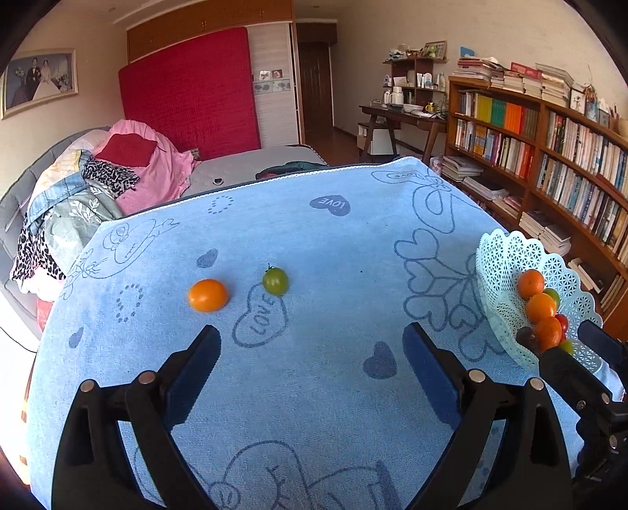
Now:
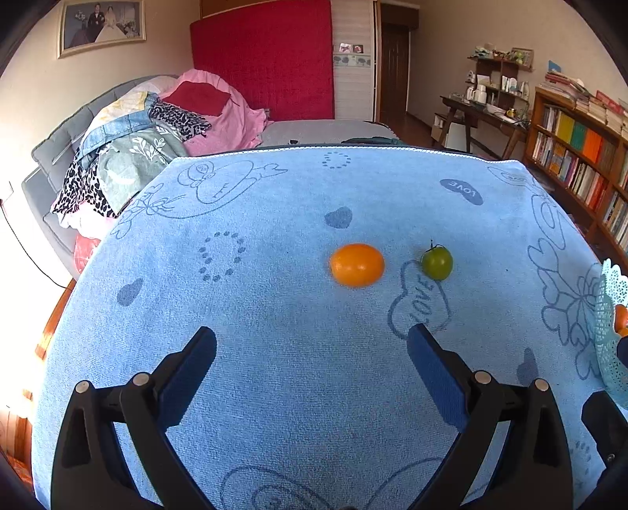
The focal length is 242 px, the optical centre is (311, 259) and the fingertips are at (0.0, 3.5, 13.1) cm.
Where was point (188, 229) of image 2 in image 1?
[109, 286]
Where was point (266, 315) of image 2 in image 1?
[152, 340]
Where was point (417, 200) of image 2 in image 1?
[277, 227]
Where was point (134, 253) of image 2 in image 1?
[76, 309]
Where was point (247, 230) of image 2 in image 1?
[144, 281]
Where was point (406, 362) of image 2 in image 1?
[243, 364]
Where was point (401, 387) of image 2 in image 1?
[239, 383]
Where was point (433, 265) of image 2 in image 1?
[269, 285]
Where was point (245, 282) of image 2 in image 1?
[142, 319]
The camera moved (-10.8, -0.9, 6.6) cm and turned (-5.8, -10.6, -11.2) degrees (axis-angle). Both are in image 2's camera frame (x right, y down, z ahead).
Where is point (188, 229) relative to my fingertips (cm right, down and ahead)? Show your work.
In image 1: (109, 286)
Lens distortion: too large to triangulate
Depth by eye ≈ 25.5 cm
Right of the camera ≈ -14.4 cm
Down from the camera ≈ -3.4 cm
Offset = (right, down, depth) − fingertips = (-14.4, -3.4, 25.5) − (0.0, 3.5, 13.1) = (-14.4, -6.9, 12.4) cm
If I closed now, would that point be between the fingertips? no
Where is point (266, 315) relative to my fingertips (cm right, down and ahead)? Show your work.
In image 1: (152, 340)
Lens distortion: too large to triangulate
Depth by eye ≈ 18.2 cm
Right of the camera ≈ -3.5 cm
Down from the camera ≈ 4.4 cm
Offset = (right, down, depth) − fingertips = (-3.5, 4.4, 18.2) − (0.0, 3.5, 13.1) = (-3.5, 0.9, 5.1) cm
If I closed now, would that point be between the fingertips? no
